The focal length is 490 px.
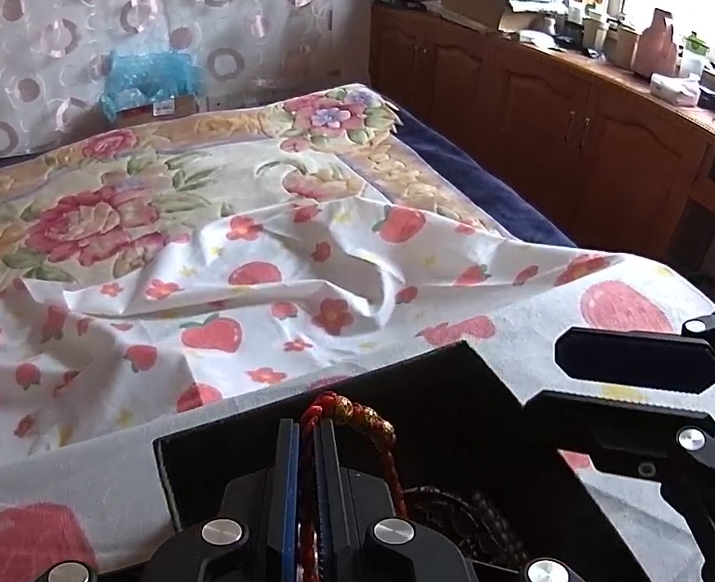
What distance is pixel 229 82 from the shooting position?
1832 mm

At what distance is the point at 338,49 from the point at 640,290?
1971mm

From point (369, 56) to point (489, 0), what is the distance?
77.9cm

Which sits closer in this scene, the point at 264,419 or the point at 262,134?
the point at 264,419

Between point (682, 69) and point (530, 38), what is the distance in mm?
523

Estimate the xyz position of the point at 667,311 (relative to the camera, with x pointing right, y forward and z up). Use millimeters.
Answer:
(237, 322, -13)

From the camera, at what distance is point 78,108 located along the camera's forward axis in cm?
158.1

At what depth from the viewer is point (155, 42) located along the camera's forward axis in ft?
5.293

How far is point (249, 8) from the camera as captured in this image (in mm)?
1685

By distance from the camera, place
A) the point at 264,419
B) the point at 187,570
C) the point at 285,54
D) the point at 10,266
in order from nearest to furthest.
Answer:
the point at 187,570 → the point at 264,419 → the point at 10,266 → the point at 285,54

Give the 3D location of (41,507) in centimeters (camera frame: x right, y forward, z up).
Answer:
(-14.1, 17.4, -9.8)

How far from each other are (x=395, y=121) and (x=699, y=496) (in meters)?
1.253

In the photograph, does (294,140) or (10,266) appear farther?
(294,140)

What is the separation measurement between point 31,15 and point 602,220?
6.622 feet

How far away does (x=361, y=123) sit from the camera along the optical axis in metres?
1.219

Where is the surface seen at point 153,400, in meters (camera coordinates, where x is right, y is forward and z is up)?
(-0.199, 0.446, -0.107)

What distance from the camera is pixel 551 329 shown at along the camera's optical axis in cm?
29.5

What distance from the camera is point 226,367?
0.550 metres

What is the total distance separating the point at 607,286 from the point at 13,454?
0.602 meters

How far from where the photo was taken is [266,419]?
0.166m

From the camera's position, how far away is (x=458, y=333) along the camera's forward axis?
28.5 cm

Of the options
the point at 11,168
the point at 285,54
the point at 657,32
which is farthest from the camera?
the point at 285,54

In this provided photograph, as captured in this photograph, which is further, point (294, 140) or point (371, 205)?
point (294, 140)
